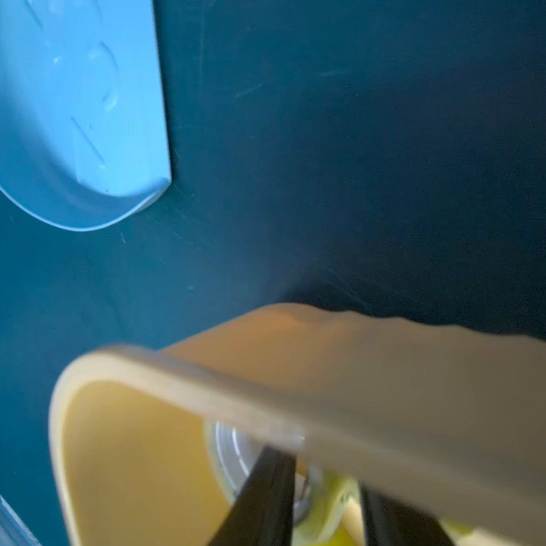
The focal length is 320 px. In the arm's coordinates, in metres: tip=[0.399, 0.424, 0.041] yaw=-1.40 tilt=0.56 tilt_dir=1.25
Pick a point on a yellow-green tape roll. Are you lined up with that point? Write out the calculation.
Yellow-green tape roll: pixel (324, 521)
Where the gripper would land: (350, 411)
Offset right in the image ≈ 0.002 m
Offset up in the image ≈ -0.024 m
Image right, in the arm's axes = (cos(yaw), sin(yaw)) = (cos(-1.40), sin(-1.40)) = (0.170, -0.985)
Image up, in the arm's axes = (-sin(yaw), cos(yaw)) = (0.985, 0.170)
Move = offset right × image right + offset up × image up = 0.002 × (0.170, -0.985) + (-0.024) × (0.985, 0.170) = (-0.023, -0.006) m
Target = tip + move = (0.399, 0.424) + (-0.023, -0.006) = (0.376, 0.418) m
Length of the move = √((-0.023)² + (-0.006)²) = 0.024 m
Lined up (within 0.02 m)? 0.024 ≥ 0.02, so no
